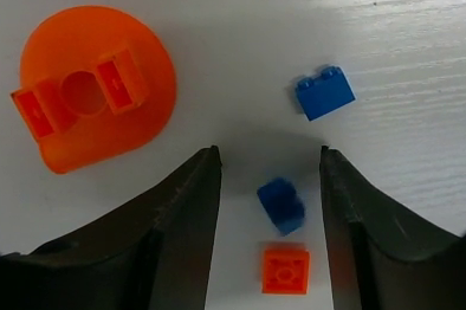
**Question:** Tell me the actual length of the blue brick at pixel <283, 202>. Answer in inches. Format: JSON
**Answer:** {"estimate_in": 0.7}

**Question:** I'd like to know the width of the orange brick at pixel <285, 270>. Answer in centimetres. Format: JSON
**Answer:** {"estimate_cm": 1.7}

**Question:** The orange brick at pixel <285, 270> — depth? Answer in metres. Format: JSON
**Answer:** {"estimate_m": 0.162}

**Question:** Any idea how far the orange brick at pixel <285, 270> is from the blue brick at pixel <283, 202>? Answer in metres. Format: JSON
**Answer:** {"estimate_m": 0.030}

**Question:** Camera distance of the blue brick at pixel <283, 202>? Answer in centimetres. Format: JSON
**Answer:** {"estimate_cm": 14.8}

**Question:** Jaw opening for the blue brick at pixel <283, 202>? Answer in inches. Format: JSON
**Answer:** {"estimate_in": 0.5}

